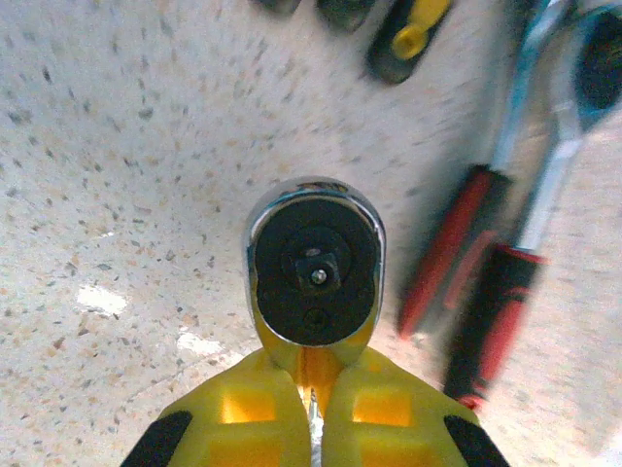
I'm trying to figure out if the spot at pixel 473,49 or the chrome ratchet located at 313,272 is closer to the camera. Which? The nearer one is the chrome ratchet located at 313,272.
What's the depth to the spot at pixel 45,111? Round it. 11 cm.
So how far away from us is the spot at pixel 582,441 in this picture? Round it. Depth: 17 cm.
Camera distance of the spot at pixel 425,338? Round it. That's 15 cm.
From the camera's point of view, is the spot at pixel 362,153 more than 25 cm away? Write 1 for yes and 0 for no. 0
